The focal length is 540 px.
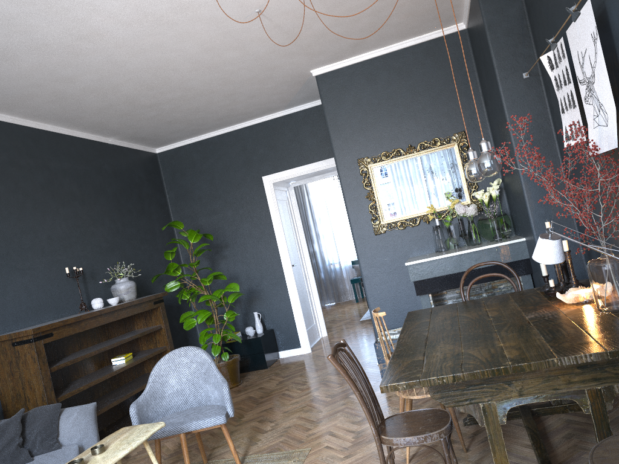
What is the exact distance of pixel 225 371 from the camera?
568 centimetres

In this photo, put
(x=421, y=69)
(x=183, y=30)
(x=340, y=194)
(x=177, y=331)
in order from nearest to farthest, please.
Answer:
(x=183, y=30) → (x=421, y=69) → (x=177, y=331) → (x=340, y=194)

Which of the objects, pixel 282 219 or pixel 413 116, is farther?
pixel 282 219

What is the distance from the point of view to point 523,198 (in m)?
3.96

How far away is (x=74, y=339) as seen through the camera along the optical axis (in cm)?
481

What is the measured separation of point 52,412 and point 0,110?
262 cm

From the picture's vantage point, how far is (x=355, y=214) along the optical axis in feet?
17.5

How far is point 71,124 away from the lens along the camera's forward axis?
529 cm

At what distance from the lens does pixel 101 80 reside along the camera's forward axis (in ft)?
14.4

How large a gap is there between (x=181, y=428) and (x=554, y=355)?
2289mm

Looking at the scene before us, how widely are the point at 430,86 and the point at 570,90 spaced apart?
234cm

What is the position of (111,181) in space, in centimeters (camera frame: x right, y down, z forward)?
(-220, -66, 597)

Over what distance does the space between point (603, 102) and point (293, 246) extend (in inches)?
204

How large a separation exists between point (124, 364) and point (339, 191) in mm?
6949

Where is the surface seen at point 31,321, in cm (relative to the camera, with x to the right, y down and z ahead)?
(-230, 67, 444)

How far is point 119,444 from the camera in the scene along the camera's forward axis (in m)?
2.68

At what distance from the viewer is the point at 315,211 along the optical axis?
11288 millimetres

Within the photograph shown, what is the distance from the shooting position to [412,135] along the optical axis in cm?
516

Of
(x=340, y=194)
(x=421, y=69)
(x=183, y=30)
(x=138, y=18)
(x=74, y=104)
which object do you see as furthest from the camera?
(x=340, y=194)

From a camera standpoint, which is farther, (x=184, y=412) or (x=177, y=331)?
(x=177, y=331)

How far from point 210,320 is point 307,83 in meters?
2.79

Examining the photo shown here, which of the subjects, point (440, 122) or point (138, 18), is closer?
point (138, 18)

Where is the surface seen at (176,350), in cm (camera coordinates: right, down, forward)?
(-92, 76, 372)
